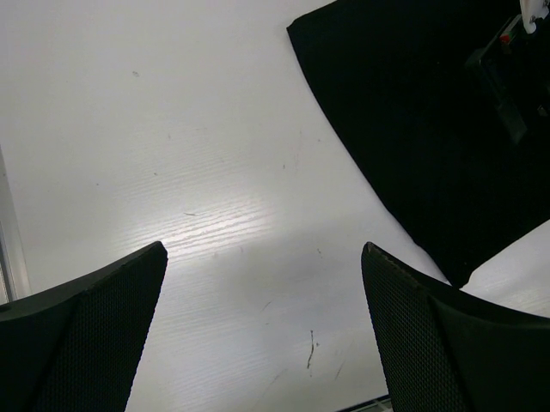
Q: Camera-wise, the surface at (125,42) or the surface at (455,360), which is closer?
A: the surface at (455,360)
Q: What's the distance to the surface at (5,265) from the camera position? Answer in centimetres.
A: 34.3 centimeters
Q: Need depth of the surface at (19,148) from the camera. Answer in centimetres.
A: 35.4 centimeters
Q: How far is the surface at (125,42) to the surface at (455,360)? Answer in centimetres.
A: 42.7 centimeters
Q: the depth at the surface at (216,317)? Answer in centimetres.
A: 35.5 centimeters
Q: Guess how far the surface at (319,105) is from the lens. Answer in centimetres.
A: 38.7 centimeters
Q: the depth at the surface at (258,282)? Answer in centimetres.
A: 36.2 centimeters
